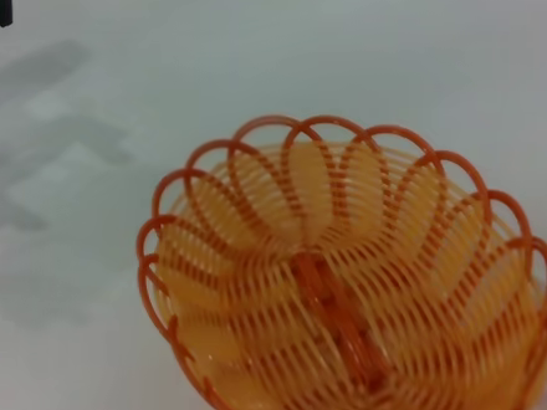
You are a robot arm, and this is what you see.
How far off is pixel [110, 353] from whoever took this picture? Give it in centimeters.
I'd estimate 33.5 centimeters.

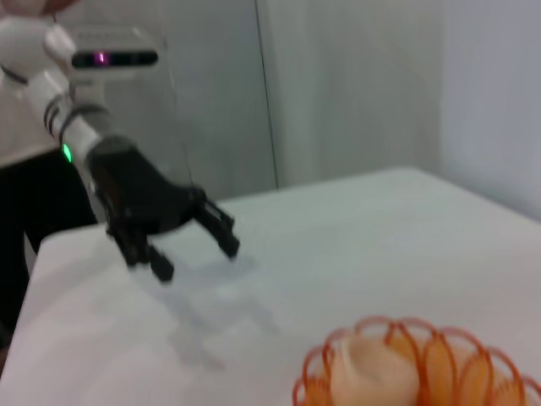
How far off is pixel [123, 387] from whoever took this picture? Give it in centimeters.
I'd estimate 42.6 centimeters.

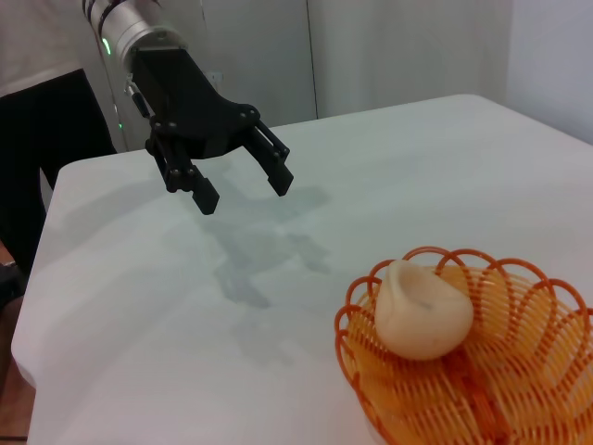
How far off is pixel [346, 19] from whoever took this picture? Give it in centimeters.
I'd estimate 159.6 centimeters.

